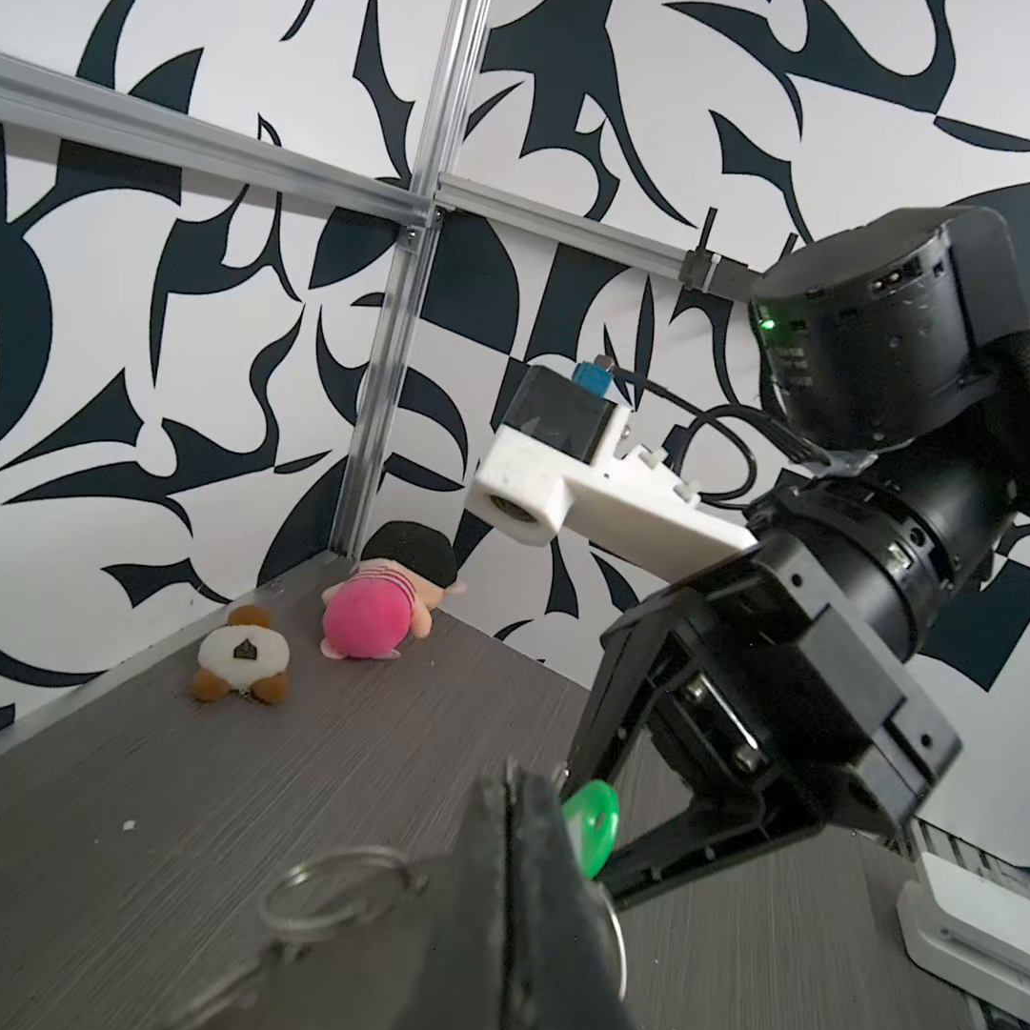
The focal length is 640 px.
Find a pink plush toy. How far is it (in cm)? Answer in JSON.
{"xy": [403, 578], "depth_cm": 69.0}
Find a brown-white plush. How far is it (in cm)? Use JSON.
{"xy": [245, 654], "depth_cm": 56.8}
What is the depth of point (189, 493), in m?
0.60
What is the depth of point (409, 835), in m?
0.49
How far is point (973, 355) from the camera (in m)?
0.20
